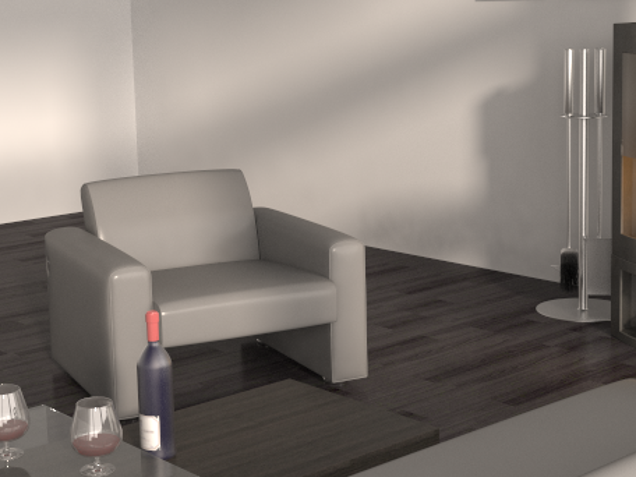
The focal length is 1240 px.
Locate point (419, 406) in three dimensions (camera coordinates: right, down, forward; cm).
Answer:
(34, 56, 421)

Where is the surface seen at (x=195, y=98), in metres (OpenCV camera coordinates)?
(-0.79, -0.90, 7.89)

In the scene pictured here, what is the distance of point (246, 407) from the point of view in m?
3.45

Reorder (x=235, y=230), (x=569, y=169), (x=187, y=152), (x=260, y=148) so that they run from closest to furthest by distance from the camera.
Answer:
(x=235, y=230)
(x=569, y=169)
(x=260, y=148)
(x=187, y=152)

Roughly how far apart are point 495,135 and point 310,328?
202 centimetres

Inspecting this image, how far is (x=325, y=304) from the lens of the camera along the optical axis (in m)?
4.23

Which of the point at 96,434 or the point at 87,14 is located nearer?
the point at 96,434

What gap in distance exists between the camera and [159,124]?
8.24 meters

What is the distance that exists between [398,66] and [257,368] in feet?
7.90

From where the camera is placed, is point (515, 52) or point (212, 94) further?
point (212, 94)

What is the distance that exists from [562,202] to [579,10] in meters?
0.90

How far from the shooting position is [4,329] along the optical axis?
5.29 metres

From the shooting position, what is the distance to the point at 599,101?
204 inches

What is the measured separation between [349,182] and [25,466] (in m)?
4.32

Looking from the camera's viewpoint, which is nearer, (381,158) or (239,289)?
(239,289)

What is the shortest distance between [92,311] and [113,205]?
0.61 meters

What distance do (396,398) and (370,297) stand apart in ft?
4.75

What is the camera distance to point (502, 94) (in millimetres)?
6018

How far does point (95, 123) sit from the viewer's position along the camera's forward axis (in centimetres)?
824

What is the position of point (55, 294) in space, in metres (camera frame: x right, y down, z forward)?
(-0.97, 0.21, 4.54)

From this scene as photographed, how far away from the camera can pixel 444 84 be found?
629 centimetres

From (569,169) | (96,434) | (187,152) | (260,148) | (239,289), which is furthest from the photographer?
(187,152)

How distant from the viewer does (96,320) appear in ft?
13.3
